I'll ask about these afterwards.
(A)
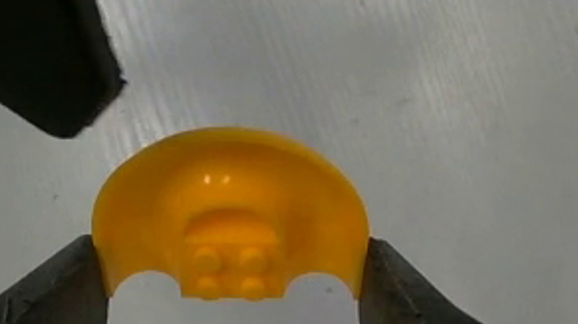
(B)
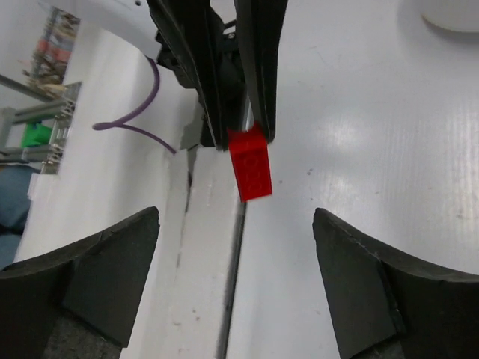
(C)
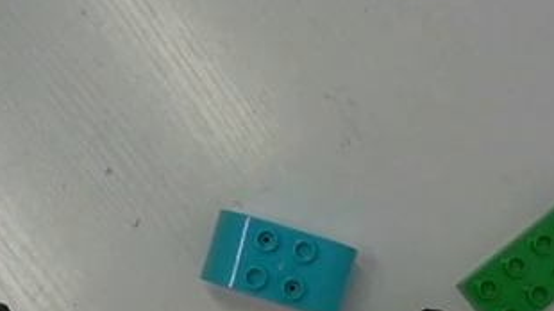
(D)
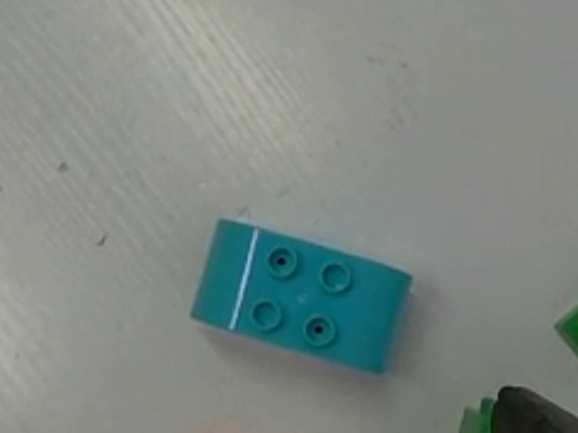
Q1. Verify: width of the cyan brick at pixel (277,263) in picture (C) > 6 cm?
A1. No.

